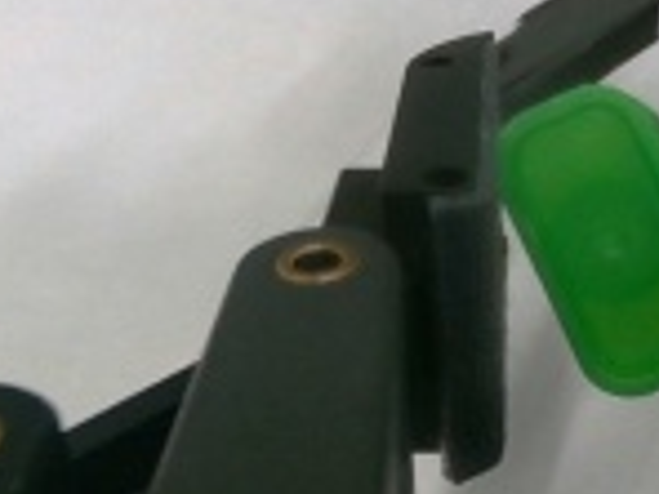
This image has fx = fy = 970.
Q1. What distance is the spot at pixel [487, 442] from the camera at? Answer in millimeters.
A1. Roughly 91 mm

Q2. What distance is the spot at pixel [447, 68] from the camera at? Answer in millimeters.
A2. Roughly 106 mm

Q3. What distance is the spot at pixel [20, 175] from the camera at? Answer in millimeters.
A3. Roughly 219 mm

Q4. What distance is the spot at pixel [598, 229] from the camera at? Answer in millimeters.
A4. Roughly 95 mm

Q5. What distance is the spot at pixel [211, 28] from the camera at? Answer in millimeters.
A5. Roughly 256 mm

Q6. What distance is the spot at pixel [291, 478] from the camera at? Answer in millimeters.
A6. Roughly 59 mm

